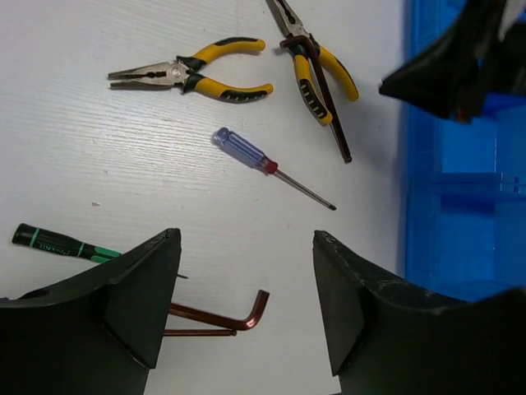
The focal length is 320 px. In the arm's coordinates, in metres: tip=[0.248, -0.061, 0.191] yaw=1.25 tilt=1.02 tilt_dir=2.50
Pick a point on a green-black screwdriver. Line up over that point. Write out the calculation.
Green-black screwdriver: pixel (29, 236)
Going straight down, the gripper lands at: (166, 226)
Error right in the picture ≈ -0.108 m
Error up in the picture ≈ -0.007 m
Picture right, in the arm's axes = (cos(yaw), sin(yaw)) = (cos(1.25), sin(1.25)) = (0.315, 0.949)
Picture up, in the arm's axes = (-sin(yaw), cos(yaw)) = (-0.949, 0.315)
Move = error right × picture right + error up × picture up = -0.108 × (0.315, 0.949) + (-0.007) × (-0.949, 0.315) = (-0.027, -0.105) m
Target = tip + move = (0.248, -0.061) + (-0.027, -0.105) = (0.221, -0.166) m
Length of the move = √((-0.027)² + (-0.105)²) = 0.108 m
Lined up to begin with (within 0.02 m)? 0.108 ≥ 0.02, so no
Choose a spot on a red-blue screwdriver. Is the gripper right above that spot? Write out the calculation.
Red-blue screwdriver: pixel (231, 141)
Going straight down, the gripper lands at: (166, 226)
Error right in the picture ≈ 0.061 m
Error up in the picture ≈ 0.086 m
Picture right, in the arm's axes = (cos(yaw), sin(yaw)) = (cos(1.25), sin(1.25)) = (0.315, 0.949)
Picture up, in the arm's axes = (-sin(yaw), cos(yaw)) = (-0.949, 0.315)
Move = error right × picture right + error up × picture up = 0.061 × (0.315, 0.949) + 0.086 × (-0.949, 0.315) = (-0.062, 0.085) m
Target = tip + move = (0.248, -0.061) + (-0.062, 0.085) = (0.186, 0.024) m
Length of the move = √((-0.062)² + 0.085²) = 0.105 m
Lined up (within 0.02 m)? 0.105 ≥ 0.02, so no
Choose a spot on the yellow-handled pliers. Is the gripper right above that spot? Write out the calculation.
Yellow-handled pliers: pixel (179, 73)
Going straight down, the gripper lands at: (166, 226)
Error right in the picture ≈ 0.006 m
Error up in the picture ≈ 0.145 m
Picture right, in the arm's axes = (cos(yaw), sin(yaw)) = (cos(1.25), sin(1.25)) = (0.315, 0.949)
Picture up, in the arm's axes = (-sin(yaw), cos(yaw)) = (-0.949, 0.315)
Move = error right × picture right + error up × picture up = 0.006 × (0.315, 0.949) + 0.145 × (-0.949, 0.315) = (-0.136, 0.051) m
Target = tip + move = (0.248, -0.061) + (-0.136, 0.051) = (0.112, -0.010) m
Length of the move = √((-0.136)² + 0.051²) = 0.145 m
Lined up (within 0.02 m)? 0.145 ≥ 0.02, so no
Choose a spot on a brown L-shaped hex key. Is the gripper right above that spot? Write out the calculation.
Brown L-shaped hex key: pixel (233, 325)
Going straight down, the gripper lands at: (166, 226)
Error right in the picture ≈ 0.069 m
Error up in the picture ≈ -0.103 m
Picture right, in the arm's axes = (cos(yaw), sin(yaw)) = (cos(1.25), sin(1.25)) = (0.315, 0.949)
Picture up, in the arm's axes = (-sin(yaw), cos(yaw)) = (-0.949, 0.315)
Move = error right × picture right + error up × picture up = 0.069 × (0.315, 0.949) + (-0.103) × (-0.949, 0.315) = (0.119, 0.033) m
Target = tip + move = (0.248, -0.061) + (0.119, 0.033) = (0.367, -0.028) m
Length of the move = √(0.119² + 0.033²) = 0.123 m
Lined up (within 0.02 m)? 0.123 ≥ 0.02, so no
